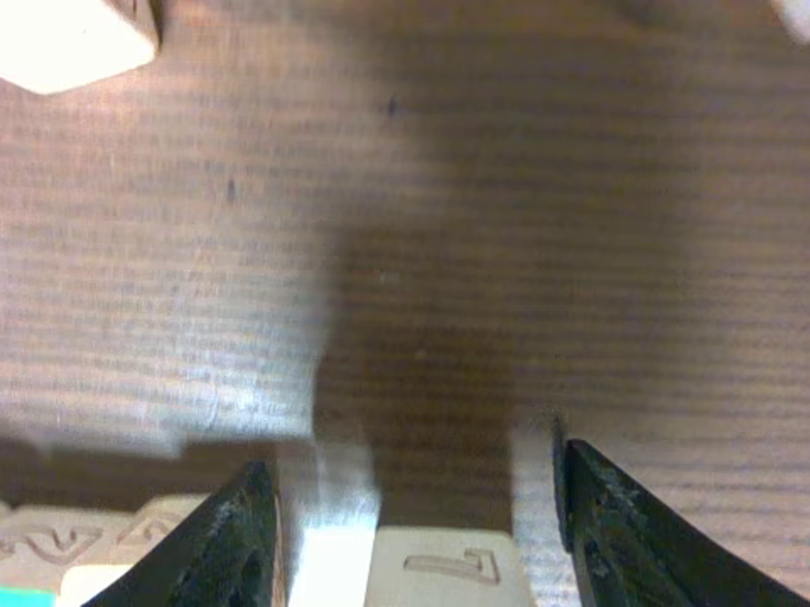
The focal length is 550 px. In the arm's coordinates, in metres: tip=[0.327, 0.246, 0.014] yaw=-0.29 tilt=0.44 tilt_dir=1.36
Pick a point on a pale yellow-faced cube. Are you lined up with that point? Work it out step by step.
Pale yellow-faced cube: at (53, 44)
Going straight down, the gripper lands at: (404, 462)
Offset right in the image: about -0.065 m
Offset up in the image: about 0.082 m
Image right, in the arm's axes = (cos(yaw), sin(yaw)) = (cos(-0.29), sin(-0.29)) = (0.958, -0.286)
Image up, in the arm's axes = (-sin(yaw), cos(yaw)) = (0.286, 0.958)
Move = offset right * image right + offset up * image up = -0.065 * (0.958, -0.286) + 0.082 * (0.286, 0.958) = (-0.039, 0.097) m
Goal = tip + move = (0.327, 0.246) + (-0.039, 0.097) = (0.288, 0.343) m
Length of the move = sqrt((-0.039)^2 + 0.097^2) = 0.105 m
Lined up (within 0.02 m)? 0.105 >= 0.02, so no
